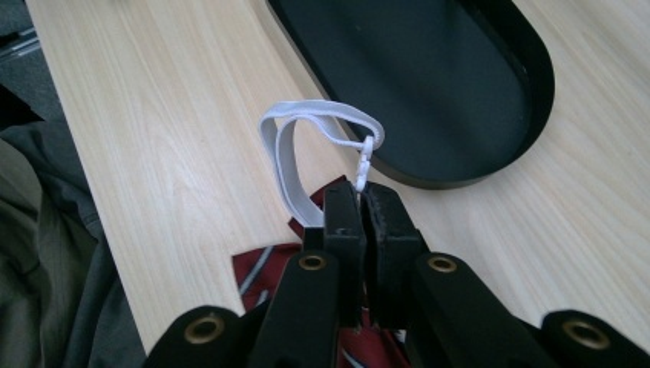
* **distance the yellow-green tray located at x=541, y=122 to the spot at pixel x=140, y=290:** Not in this picture.
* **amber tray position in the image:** No amber tray in view.
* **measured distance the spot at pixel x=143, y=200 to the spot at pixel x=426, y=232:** 8.9in.
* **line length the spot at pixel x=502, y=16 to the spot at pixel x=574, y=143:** 4.5in.
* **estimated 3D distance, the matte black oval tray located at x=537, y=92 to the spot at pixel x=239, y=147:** 9.3in.
